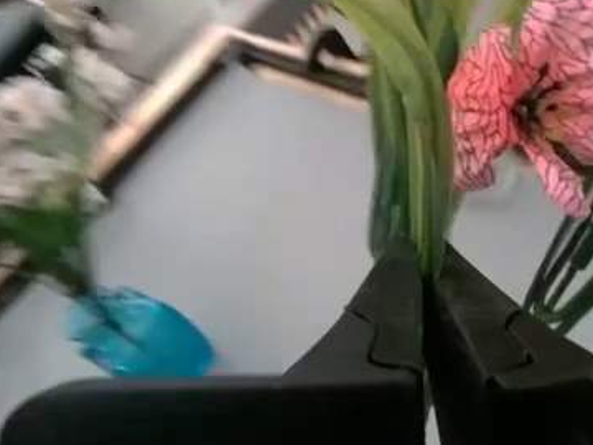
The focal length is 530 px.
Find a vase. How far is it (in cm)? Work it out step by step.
Position in the image: (147, 345)
Opposite edges: (68, 332), (201, 332)
Apparent size = 201 - 68 = 133 px
Physical size ~ 10.4 cm
Depth = focal length * physical size / apparent size = 530 * 10.4 / 133 = 41.4 cm
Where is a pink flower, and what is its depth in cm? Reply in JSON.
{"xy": [552, 98], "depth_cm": 9.1}
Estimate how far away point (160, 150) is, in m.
0.766
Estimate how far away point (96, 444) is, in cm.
3.5
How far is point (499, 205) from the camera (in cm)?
46.1
